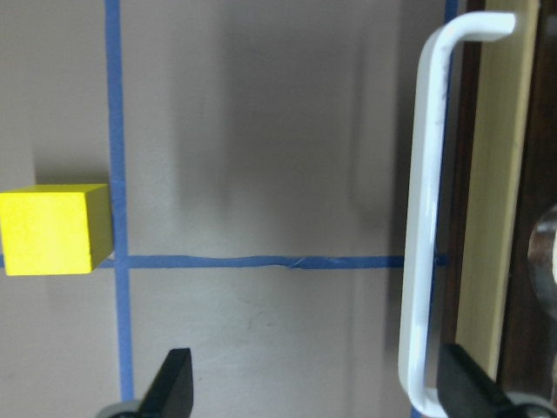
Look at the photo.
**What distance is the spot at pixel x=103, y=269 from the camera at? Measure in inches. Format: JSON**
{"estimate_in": 11.8}

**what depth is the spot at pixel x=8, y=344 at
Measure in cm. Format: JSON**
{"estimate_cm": 30.1}

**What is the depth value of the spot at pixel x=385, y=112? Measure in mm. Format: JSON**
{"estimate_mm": 307}

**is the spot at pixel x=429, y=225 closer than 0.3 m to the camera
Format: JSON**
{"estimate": true}

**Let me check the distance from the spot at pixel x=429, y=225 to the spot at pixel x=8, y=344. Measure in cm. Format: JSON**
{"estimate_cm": 31.4}

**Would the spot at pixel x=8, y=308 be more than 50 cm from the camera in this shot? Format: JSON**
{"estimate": false}

